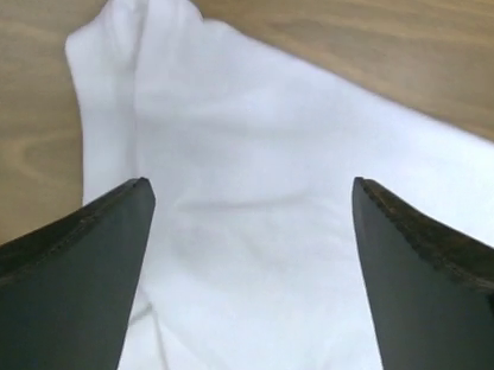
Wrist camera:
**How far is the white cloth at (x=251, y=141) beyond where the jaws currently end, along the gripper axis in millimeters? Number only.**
59

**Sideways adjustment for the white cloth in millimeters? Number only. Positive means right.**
-3

